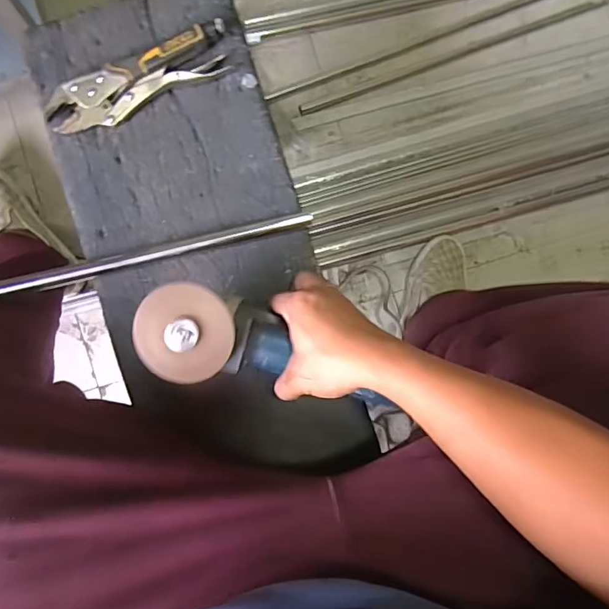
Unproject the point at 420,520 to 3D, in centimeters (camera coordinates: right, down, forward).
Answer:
(9.1, 17.0, 38.3)

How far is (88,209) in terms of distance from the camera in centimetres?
53.4

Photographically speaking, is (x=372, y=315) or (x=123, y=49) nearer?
(x=123, y=49)

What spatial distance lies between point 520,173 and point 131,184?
0.743m

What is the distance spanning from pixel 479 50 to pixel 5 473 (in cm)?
107.9

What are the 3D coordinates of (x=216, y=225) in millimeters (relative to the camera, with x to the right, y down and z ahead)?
(-101, -90, 554)

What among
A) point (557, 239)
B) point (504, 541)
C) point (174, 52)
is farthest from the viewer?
point (557, 239)

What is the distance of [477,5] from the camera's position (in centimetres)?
102.5

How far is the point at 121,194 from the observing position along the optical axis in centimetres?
53.9

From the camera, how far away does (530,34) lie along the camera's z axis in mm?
1017

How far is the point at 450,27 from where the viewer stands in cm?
101.7

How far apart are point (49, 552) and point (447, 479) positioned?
0.313 meters

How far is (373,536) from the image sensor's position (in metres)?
0.380

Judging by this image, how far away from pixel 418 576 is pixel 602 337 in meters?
0.251

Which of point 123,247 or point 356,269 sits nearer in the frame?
point 123,247

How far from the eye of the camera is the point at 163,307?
0.443 meters

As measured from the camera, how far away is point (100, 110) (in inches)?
20.92

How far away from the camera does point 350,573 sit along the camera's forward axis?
0.370 metres

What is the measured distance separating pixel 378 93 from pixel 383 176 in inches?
6.96

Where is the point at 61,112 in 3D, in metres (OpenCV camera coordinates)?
(-0.264, -0.208, 0.523)

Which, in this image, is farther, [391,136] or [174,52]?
[391,136]

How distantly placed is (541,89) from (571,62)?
8.3cm

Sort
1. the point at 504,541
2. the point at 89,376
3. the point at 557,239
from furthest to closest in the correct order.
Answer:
the point at 557,239, the point at 89,376, the point at 504,541
